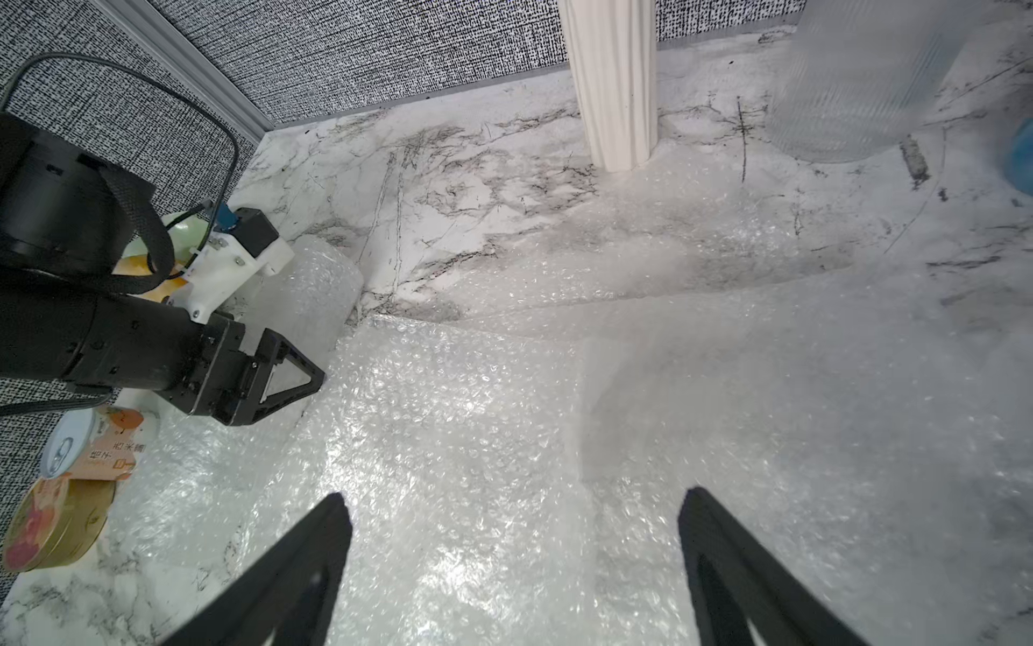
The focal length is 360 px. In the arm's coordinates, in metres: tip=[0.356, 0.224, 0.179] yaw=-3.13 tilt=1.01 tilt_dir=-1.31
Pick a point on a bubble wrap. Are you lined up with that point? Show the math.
Bubble wrap: pixel (439, 427)
Spot straight below the gripper: (600, 524)
Gap right in the image ~ -0.124 m
Gap up in the image ~ 0.065 m
Image right, in the arm's axes = (cos(yaw), sin(yaw)) = (cos(-3.13), sin(-3.13)) = (-1.000, -0.012)
Image up, in the arm's axes = (-sin(yaw), cos(yaw)) = (0.012, -1.000)
Move = gap right * image right + gap up * image up = -0.124 * (-1.000, -0.012) + 0.065 * (0.012, -1.000) = (0.125, -0.064) m
Target = tip + move = (0.356, 0.224) + (0.125, -0.064) = (0.481, 0.160) m
Length of the move = sqrt(0.125**2 + (-0.064)**2) = 0.140 m
Lined up (within 0.02 m)? 0.140 >= 0.02, so no
